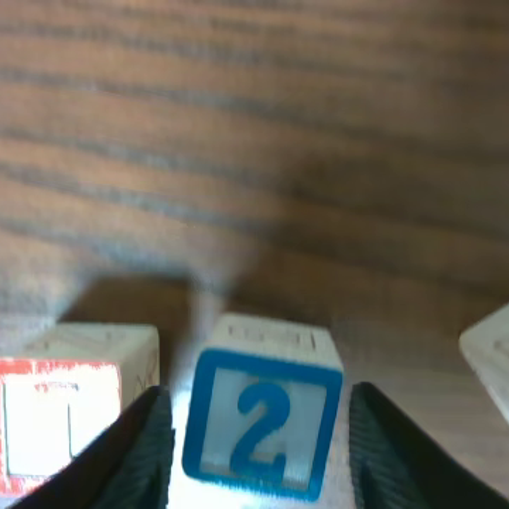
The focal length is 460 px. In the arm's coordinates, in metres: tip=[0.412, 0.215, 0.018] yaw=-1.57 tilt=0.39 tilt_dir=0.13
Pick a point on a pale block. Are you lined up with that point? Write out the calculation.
Pale block: pixel (58, 389)
Going straight down, the gripper lands at: (253, 420)
Offset right in the picture ≈ -0.039 m
Offset up in the picture ≈ 0.007 m
Picture right, in the arm's axes = (cos(yaw), sin(yaw)) = (cos(-1.57), sin(-1.57)) = (0.001, -1.000)
Picture up, in the arm's axes = (-sin(yaw), cos(yaw)) = (1.000, 0.001)
Move = offset right × picture right + offset up × picture up = -0.039 × (0.001, -1.000) + 0.007 × (1.000, 0.001) = (0.007, 0.039) m
Goal = tip + move = (0.412, 0.215) + (0.007, 0.039) = (0.419, 0.254) m
Length of the move = √(0.007² + 0.039²) = 0.040 m
Lined up (within 0.02 m)? 0.040 ≥ 0.02, so no
